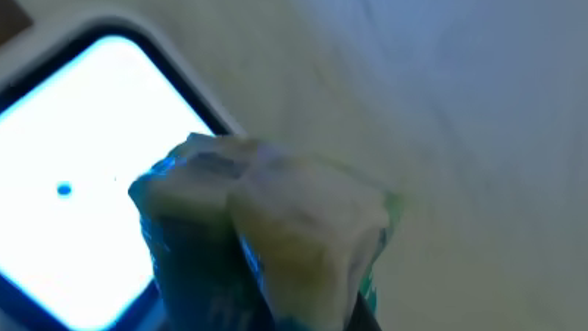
The distance of the white scanner @ (x=55, y=216) from the point at (x=144, y=287) is about 1.3 inches.
Along the camera's viewing axis, the point at (x=144, y=287) is 5.5 inches out.
The z-distance from the camera to the white scanner @ (x=55, y=216) is 5.1 inches.
Along the camera's viewing axis, the point at (x=119, y=215) is 5.5 inches out.
